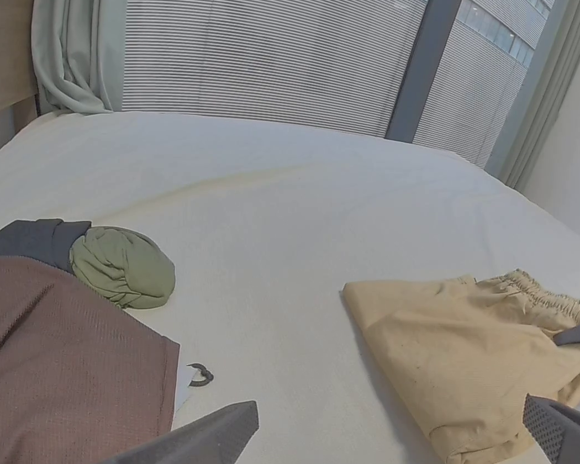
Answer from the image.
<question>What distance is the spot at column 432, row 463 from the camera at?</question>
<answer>roughly 17.3cm</answer>
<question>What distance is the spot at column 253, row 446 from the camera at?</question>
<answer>roughly 19.2cm</answer>
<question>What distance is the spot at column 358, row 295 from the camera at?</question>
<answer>roughly 32.0cm</answer>
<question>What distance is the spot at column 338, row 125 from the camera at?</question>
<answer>roughly 140.0cm</answer>
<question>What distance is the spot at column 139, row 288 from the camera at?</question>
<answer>roughly 29.6cm</answer>
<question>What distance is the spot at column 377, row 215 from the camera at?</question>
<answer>roughly 54.2cm</answer>
